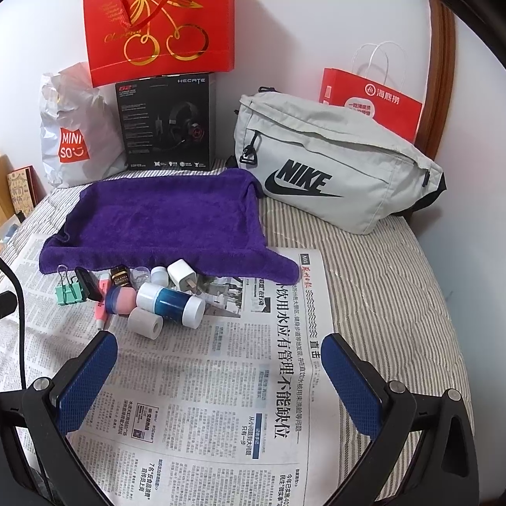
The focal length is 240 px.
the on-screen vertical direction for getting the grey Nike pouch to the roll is down
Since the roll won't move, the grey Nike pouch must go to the left in the image to meet it.
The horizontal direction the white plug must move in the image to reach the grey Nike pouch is right.
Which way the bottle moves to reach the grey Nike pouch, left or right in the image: right.
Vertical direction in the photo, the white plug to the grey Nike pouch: up.
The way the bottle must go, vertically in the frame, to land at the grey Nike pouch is up.
